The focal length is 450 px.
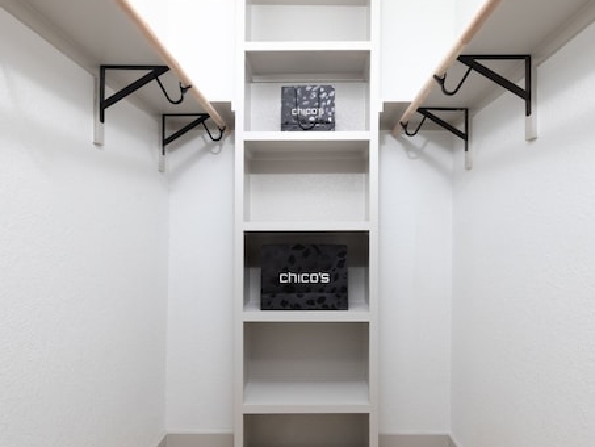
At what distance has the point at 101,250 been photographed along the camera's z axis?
1.34m

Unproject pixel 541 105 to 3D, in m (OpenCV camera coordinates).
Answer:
(0.64, -0.31, 1.19)

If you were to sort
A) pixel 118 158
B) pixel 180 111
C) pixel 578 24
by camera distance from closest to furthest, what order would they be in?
pixel 578 24
pixel 118 158
pixel 180 111

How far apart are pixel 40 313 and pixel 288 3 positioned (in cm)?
154

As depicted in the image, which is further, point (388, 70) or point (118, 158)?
point (388, 70)

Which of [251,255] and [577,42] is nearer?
[577,42]

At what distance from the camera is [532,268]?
3.95ft

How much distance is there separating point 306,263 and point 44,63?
3.47ft

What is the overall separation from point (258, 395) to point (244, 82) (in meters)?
1.21

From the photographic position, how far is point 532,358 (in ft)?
3.89

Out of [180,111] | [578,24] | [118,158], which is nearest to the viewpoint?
[578,24]

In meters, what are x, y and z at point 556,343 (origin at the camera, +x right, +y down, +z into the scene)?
(0.62, 0.29, 1.07)

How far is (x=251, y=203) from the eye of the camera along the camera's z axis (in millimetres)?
1991

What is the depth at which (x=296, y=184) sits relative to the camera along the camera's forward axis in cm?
200

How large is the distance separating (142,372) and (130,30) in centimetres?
118

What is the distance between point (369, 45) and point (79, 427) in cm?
155

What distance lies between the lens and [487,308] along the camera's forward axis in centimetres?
152

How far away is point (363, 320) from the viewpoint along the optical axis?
5.45 feet

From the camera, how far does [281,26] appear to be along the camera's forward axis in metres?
1.96

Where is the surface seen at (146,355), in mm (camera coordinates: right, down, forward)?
(-579, 507, 1721)

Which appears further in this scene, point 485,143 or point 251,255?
point 251,255

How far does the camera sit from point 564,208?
1.05 metres

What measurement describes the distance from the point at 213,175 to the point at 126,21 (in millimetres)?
961
